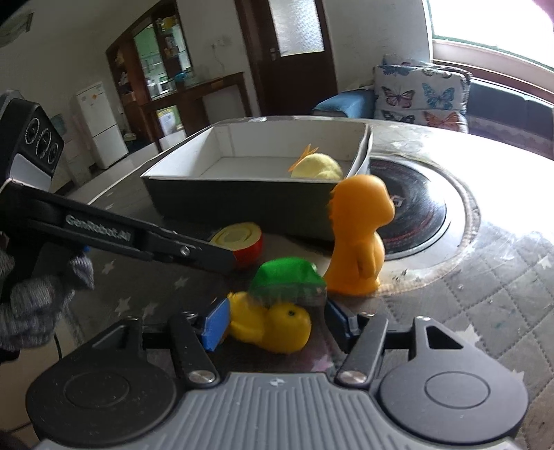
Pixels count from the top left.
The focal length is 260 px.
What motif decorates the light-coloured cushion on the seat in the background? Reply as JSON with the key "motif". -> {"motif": "butterflies"}
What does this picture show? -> A robot gripper reaches over a patterned tabletop holding several colourful toy-like objects, a dark box with a white interior and a round black item, with a living space in the background.
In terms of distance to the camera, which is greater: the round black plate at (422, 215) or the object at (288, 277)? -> the round black plate
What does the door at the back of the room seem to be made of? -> Dark wood with a glass panel
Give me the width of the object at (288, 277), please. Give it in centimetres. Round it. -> 3 cm
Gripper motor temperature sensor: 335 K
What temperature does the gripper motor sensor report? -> The gripper motor sensor reports 335 K.
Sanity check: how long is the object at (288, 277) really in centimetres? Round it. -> 5 cm
